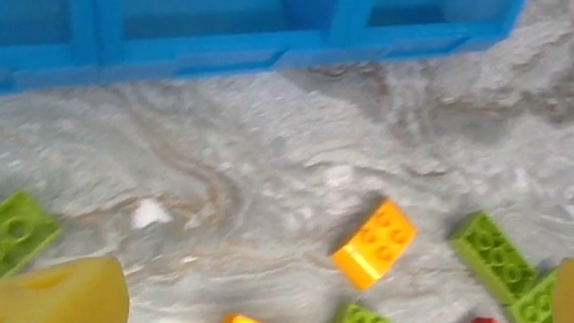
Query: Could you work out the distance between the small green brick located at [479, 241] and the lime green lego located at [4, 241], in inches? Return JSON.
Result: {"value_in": 12.3}
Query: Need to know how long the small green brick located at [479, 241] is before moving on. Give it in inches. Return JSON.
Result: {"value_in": 2.8}
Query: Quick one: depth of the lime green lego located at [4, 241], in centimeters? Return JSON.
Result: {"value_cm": 27.6}
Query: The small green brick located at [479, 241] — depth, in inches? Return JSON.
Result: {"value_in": 15.8}
